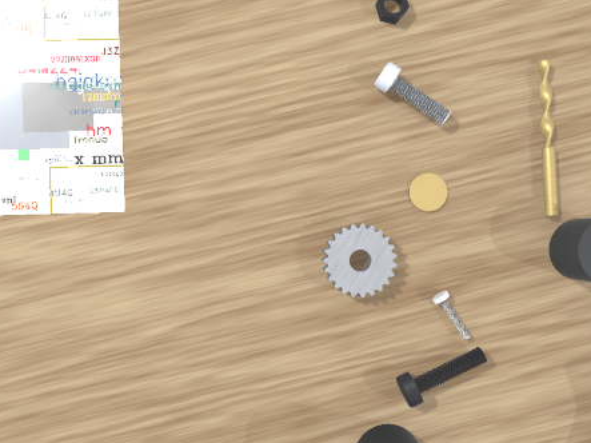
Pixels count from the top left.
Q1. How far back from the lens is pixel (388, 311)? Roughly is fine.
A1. 33 cm

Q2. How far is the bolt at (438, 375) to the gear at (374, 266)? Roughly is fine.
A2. 7 cm

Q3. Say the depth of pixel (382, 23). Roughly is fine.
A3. 33 cm

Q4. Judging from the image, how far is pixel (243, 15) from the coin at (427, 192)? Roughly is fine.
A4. 15 cm

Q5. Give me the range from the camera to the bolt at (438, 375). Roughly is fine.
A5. 31 cm

